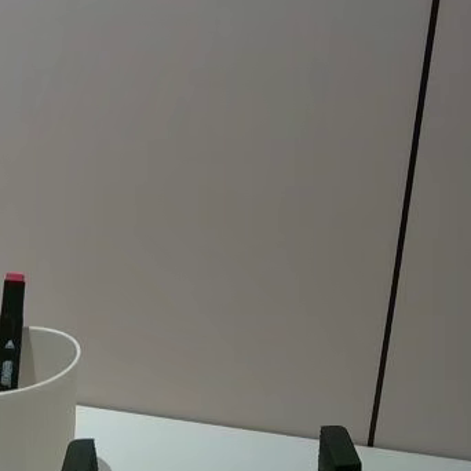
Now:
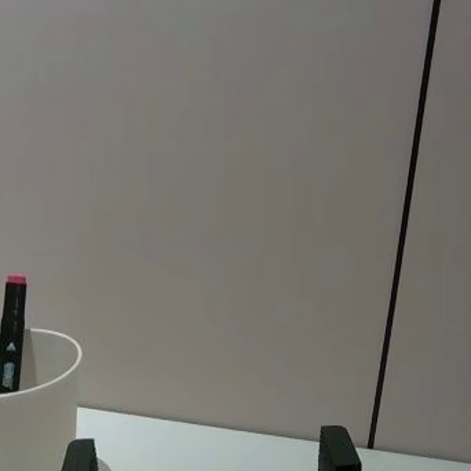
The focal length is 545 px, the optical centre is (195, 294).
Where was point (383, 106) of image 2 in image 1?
[382, 103]
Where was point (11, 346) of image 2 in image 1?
[10, 344]
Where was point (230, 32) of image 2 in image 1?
[229, 28]
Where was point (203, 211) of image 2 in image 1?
[201, 208]
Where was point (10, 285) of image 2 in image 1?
[8, 283]
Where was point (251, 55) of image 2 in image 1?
[249, 52]
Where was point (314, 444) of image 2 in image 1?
[314, 442]
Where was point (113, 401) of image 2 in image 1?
[112, 399]
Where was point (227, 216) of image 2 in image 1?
[226, 214]
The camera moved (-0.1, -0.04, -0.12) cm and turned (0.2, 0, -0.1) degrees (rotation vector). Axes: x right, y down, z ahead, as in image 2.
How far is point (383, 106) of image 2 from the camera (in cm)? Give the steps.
Same point in image 1: (382, 103)
Lens distortion: small
Corrected for the turn = (382, 103) rotated by (-0.2, 0, 0.1) degrees = (382, 105)
Disparity in x = 382 - 383 = -1 px, too small to triangulate
Estimated depth ≈ 34.5 cm
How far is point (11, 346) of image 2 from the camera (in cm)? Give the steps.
Same point in image 1: (10, 344)
Lens distortion: small
Corrected for the turn = (10, 344) rotated by (-0.2, 0, 0.1) degrees = (10, 346)
Disparity in x = 10 - 11 = -1 px, too small to triangulate
Estimated depth ≈ 34.8 cm
